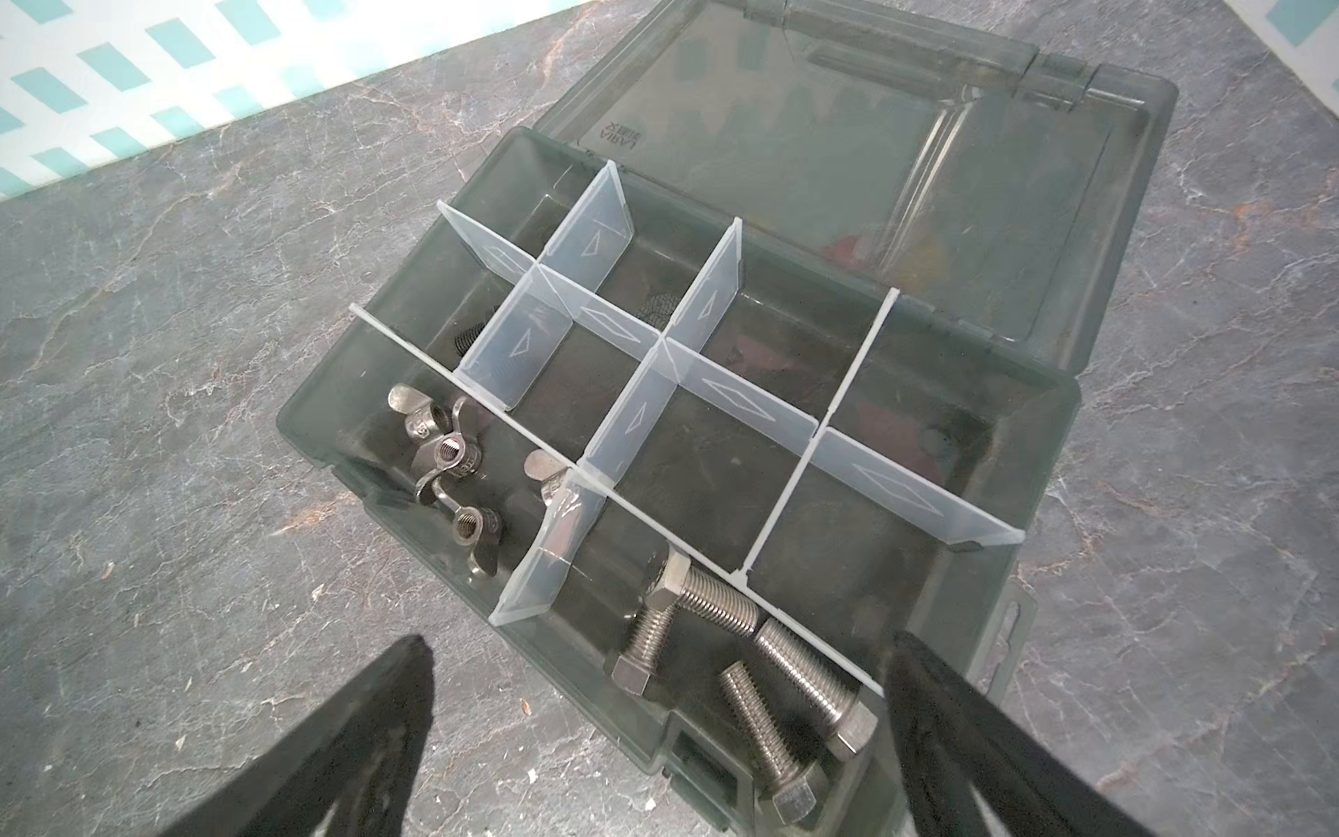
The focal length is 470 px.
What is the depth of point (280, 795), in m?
0.060
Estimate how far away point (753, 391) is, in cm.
18.8
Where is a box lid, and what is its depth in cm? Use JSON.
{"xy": [941, 155], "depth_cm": 27.1}
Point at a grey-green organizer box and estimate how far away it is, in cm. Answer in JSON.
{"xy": [806, 423], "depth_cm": 18.1}
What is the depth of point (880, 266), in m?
0.255
